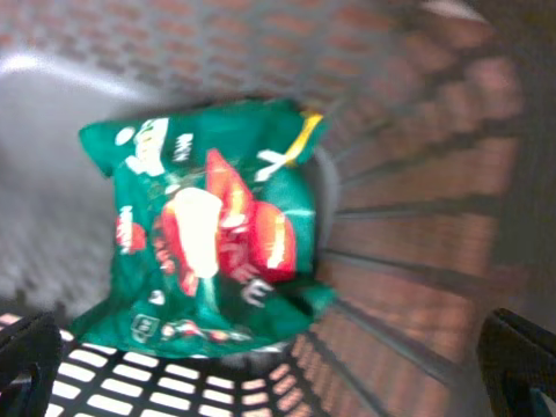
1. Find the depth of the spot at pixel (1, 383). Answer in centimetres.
Depth: 7.2 centimetres.
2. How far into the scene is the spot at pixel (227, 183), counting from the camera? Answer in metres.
0.281 metres or so.
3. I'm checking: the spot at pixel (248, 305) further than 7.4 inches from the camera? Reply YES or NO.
YES.
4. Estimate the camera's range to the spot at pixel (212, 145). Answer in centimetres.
Somewhere near 28.2 centimetres.
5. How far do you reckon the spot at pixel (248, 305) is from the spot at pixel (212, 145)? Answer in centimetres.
It comes to 12.1 centimetres.
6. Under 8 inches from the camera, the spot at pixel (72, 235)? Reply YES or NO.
NO.
